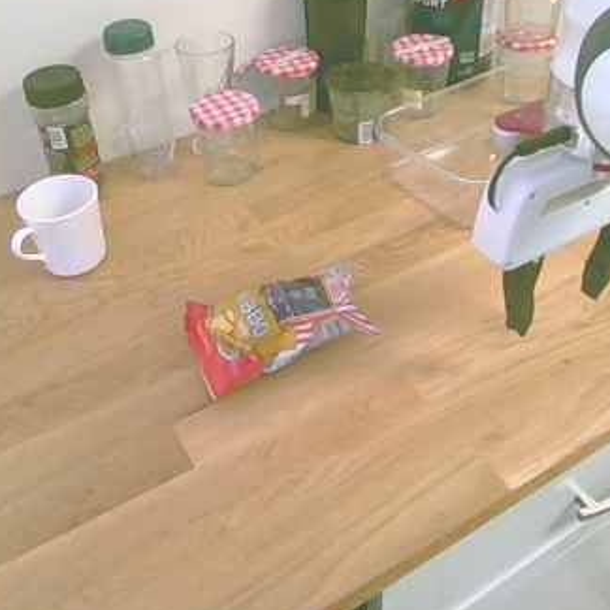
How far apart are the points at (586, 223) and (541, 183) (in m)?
0.080
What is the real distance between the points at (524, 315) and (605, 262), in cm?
9.3
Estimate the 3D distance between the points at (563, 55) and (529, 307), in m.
0.203
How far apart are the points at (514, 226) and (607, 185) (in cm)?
9.2
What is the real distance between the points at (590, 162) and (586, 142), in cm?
2.2
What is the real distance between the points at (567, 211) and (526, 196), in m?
0.054
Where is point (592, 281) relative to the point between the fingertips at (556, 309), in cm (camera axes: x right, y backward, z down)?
3.4, -0.8, -2.4
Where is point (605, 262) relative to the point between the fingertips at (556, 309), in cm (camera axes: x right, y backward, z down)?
3.7, 1.2, -4.1
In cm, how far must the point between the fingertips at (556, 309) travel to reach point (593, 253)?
5.8
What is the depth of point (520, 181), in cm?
49.3
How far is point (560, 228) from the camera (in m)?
0.534
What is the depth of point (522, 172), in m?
0.497
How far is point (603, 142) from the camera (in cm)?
38.4
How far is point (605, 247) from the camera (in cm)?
61.4
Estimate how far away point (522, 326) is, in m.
0.601
